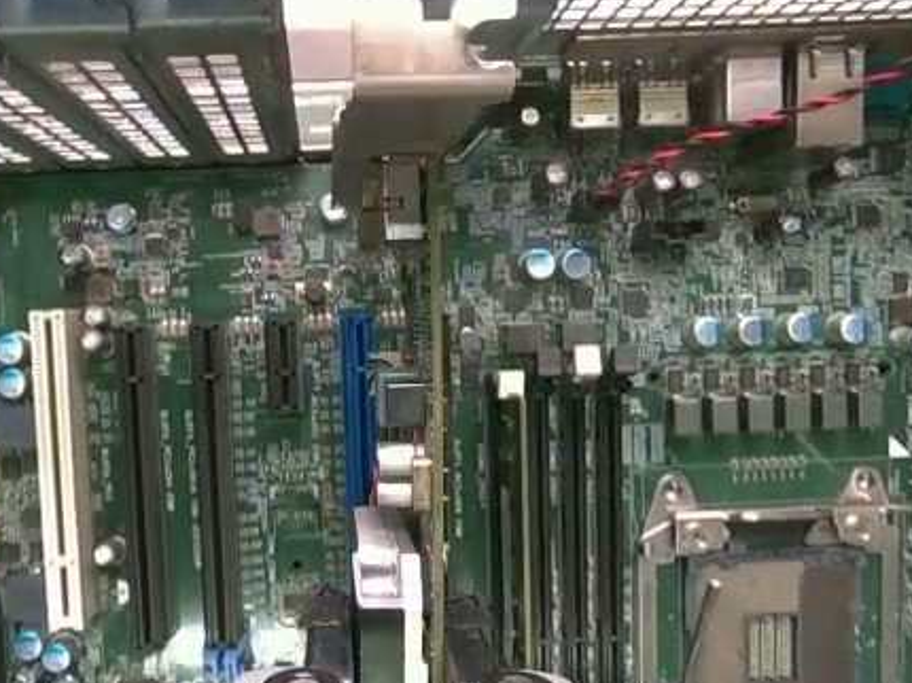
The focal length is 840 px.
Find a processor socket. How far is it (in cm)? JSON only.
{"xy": [770, 622], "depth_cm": 23.8}
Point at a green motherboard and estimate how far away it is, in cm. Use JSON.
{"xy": [259, 274], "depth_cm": 23.1}
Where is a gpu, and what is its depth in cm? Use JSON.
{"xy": [391, 635], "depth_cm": 13.5}
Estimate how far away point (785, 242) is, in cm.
23.3
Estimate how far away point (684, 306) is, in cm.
23.4
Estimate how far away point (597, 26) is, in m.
0.187
